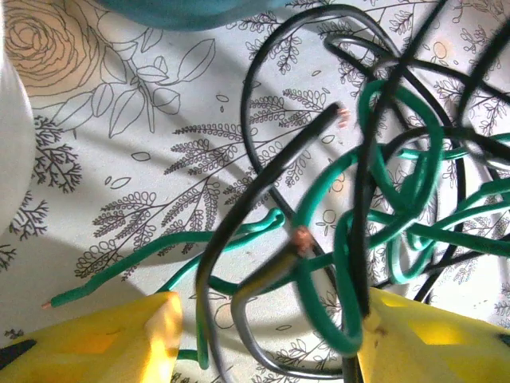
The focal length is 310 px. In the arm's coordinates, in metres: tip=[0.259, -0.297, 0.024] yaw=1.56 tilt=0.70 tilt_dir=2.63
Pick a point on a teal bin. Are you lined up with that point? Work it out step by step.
Teal bin: pixel (176, 15)
Going straight down, the gripper lands at: (250, 298)
Error right in the image ≈ -0.028 m
Error up in the image ≈ 0.089 m
Image right, in the arm's axes = (cos(yaw), sin(yaw)) = (cos(1.56), sin(1.56)) = (0.011, 1.000)
Image up, in the arm's axes = (-sin(yaw), cos(yaw)) = (-1.000, 0.011)
Move = error right × image right + error up × image up = -0.028 × (0.011, 1.000) + 0.089 × (-1.000, 0.011) = (-0.089, -0.027) m
New position = tip + move = (0.259, -0.297) + (-0.089, -0.027) = (0.170, -0.324) m
Distance to move = √((-0.089)² + (-0.027)²) = 0.093 m
Lined up (within 0.02 m)? 0.093 ≥ 0.02, so no
